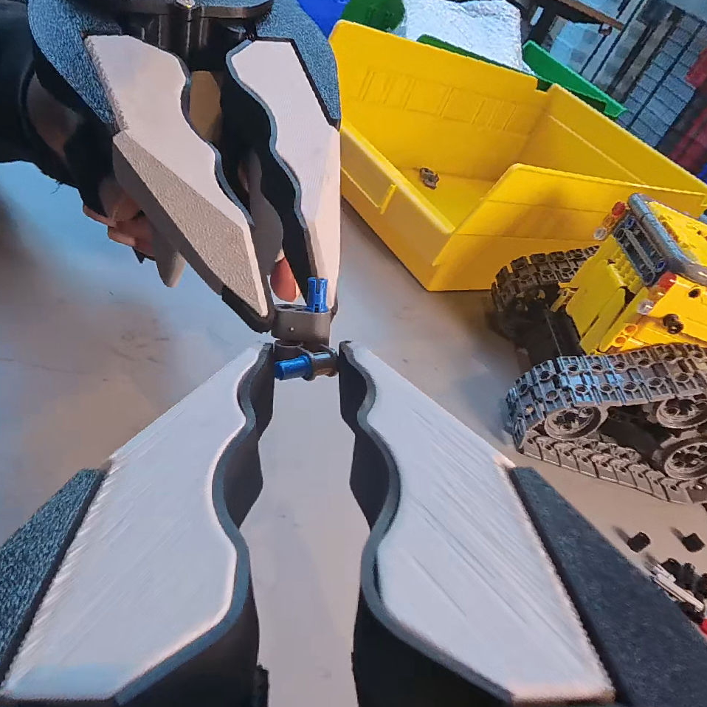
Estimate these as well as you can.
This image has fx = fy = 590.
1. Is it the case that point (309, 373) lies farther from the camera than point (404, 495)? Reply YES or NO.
YES
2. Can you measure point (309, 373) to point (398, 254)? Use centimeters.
31.2
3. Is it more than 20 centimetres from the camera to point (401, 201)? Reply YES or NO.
YES
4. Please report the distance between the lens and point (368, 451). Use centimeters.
10.3
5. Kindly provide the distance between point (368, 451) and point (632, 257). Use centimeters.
28.8
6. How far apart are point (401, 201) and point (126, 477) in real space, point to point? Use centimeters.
35.6
